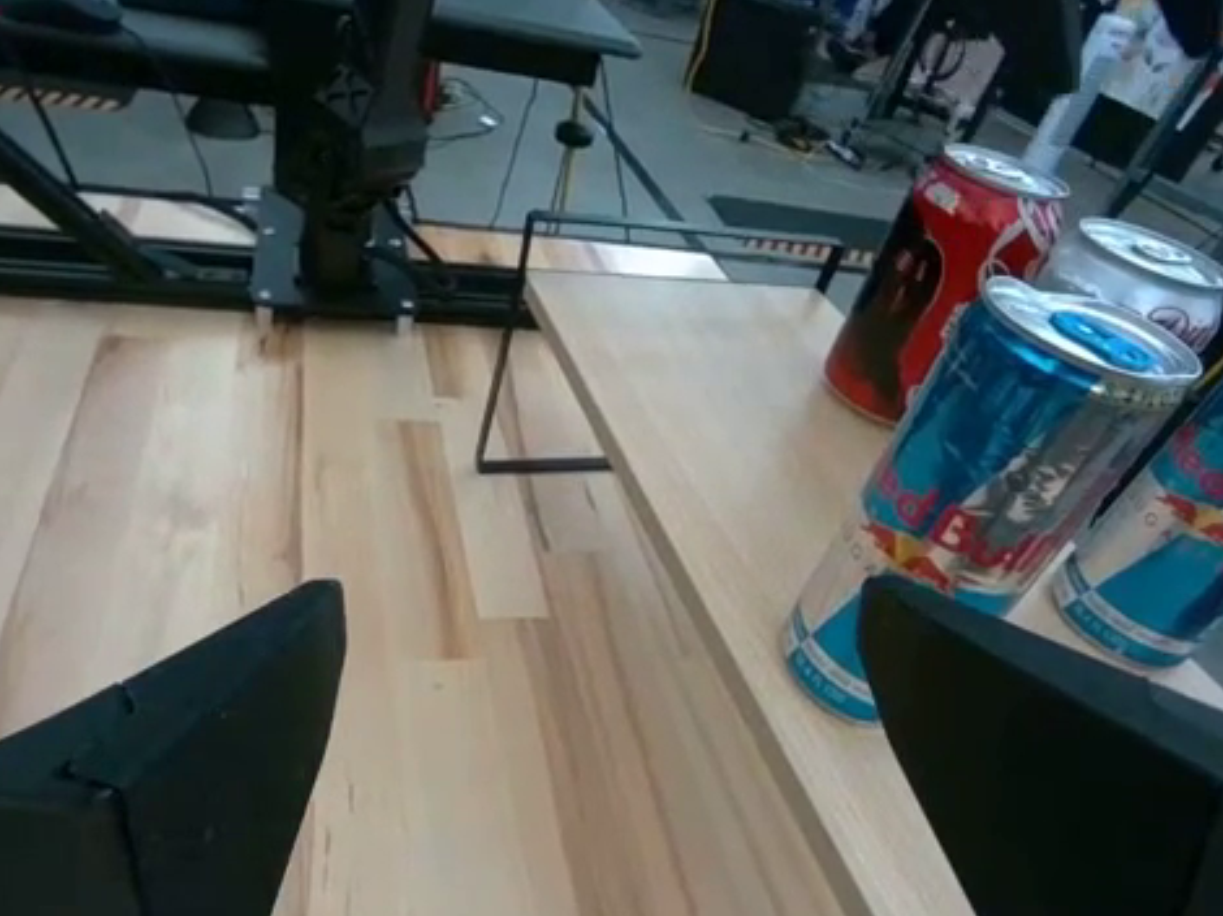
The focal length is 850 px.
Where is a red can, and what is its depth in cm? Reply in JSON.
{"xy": [974, 227], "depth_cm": 35.1}
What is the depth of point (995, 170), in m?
0.353
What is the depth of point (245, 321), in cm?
64.2
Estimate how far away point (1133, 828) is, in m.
0.065
